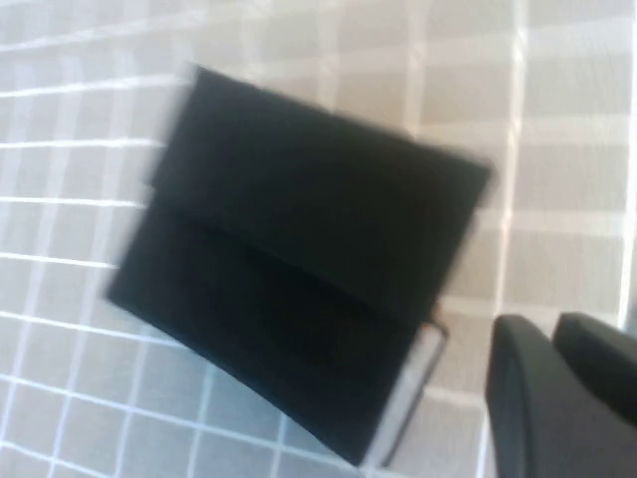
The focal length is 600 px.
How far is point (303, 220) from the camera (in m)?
0.27
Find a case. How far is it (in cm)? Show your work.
Position in the image: (300, 259)
Edges: (247, 387), (354, 121)
Span in the image = √((354 − 247)² + (387 − 121)²) = 287 px
True span ≈ 13.2 cm
Distance = focal length × true span ÷ span in the image = 600 × 13.2 ÷ 287 = 27.6 cm
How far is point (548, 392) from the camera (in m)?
0.09
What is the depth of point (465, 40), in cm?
29.0
